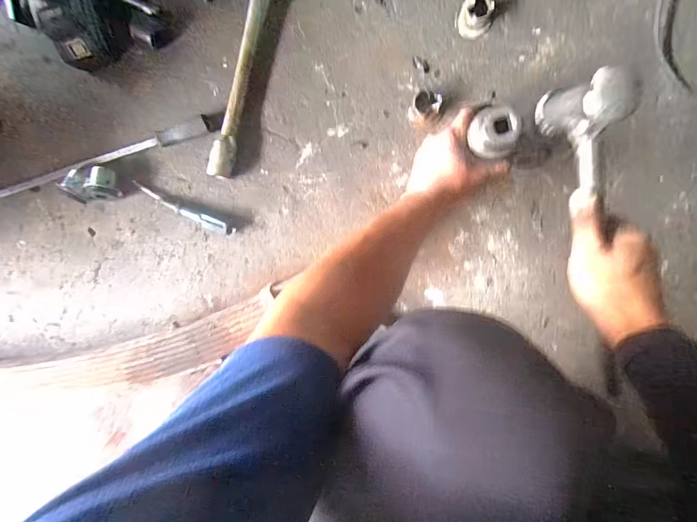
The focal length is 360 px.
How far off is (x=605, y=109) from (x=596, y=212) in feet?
0.316

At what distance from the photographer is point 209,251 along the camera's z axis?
2.079 ft

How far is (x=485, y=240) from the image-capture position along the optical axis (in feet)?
1.951

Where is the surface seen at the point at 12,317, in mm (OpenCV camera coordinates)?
(-664, 112, 682)

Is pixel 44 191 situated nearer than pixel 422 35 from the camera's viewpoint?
No

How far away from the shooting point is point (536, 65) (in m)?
0.579

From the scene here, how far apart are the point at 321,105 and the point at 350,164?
108 mm

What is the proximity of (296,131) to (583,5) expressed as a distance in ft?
1.581

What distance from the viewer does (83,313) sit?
2.184 ft

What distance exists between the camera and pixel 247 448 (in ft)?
0.638

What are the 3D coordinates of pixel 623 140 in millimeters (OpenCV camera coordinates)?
(420, -185, 567)

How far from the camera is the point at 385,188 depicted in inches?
23.52

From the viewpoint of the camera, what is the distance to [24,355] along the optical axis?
26.53 inches

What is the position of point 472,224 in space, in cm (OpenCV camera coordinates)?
(20.1, -5.9, 59.4)

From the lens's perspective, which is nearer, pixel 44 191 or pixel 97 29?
pixel 97 29

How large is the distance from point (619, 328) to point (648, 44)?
1.597ft

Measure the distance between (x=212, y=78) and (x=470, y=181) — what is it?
1.552 feet

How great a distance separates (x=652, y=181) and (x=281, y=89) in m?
0.606

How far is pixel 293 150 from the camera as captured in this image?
604 mm

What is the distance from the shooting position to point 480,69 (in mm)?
581
